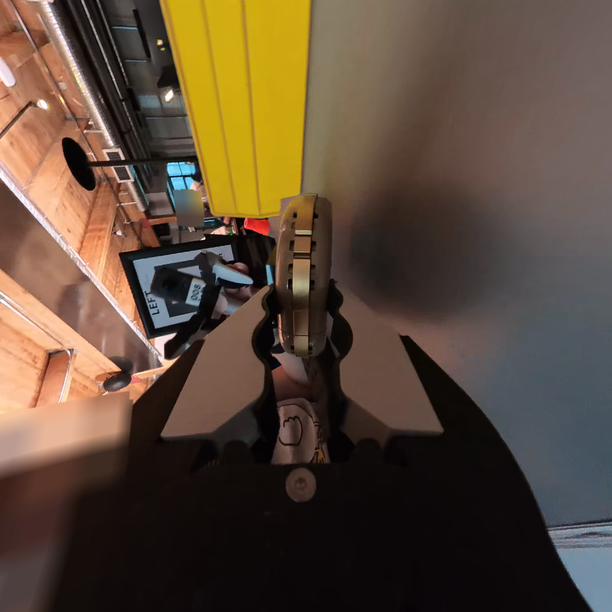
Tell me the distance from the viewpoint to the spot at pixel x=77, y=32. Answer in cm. about 442 centimetres
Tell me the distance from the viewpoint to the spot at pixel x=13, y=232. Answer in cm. about 231 centimetres
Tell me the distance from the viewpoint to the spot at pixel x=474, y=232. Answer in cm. about 10 centimetres
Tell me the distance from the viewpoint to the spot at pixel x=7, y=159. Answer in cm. about 353 centimetres
